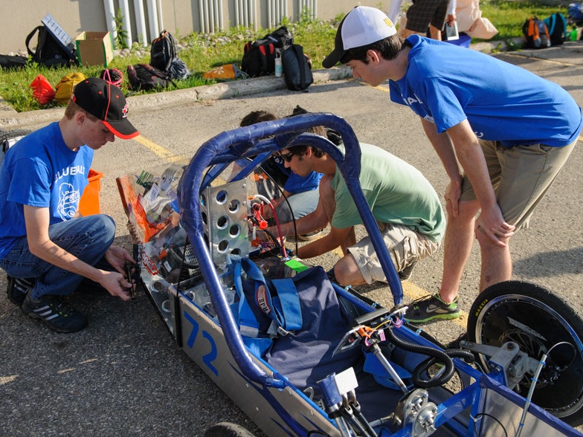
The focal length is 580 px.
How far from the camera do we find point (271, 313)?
2805mm

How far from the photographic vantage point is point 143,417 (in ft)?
9.10

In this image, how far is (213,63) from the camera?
28.1 ft

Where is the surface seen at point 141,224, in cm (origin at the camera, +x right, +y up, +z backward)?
(-91, -4, -351)

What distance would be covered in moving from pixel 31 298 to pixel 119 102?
4.13ft

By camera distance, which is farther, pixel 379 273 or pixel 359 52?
pixel 379 273

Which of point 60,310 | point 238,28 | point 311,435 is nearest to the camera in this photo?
point 311,435

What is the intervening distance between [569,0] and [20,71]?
1250 centimetres

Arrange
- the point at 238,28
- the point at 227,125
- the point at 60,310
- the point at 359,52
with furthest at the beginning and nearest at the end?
the point at 238,28, the point at 227,125, the point at 60,310, the point at 359,52

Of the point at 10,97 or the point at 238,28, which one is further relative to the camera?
the point at 238,28

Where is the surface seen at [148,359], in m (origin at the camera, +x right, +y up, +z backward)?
(-0.78, -0.77, -3.15)

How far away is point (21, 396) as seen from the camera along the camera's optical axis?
9.42 ft

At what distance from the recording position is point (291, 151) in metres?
3.40

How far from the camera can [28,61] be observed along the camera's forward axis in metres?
7.92

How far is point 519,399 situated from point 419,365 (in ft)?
1.35

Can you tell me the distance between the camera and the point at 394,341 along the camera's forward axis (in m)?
2.43

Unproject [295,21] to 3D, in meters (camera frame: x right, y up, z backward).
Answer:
(0.08, 3.89, -11.43)

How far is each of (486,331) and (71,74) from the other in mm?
5935

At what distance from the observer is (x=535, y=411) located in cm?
213

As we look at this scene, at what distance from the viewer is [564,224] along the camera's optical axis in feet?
15.1

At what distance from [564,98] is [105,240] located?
8.35 feet

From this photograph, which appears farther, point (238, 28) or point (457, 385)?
point (238, 28)

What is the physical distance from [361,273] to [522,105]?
1282 mm
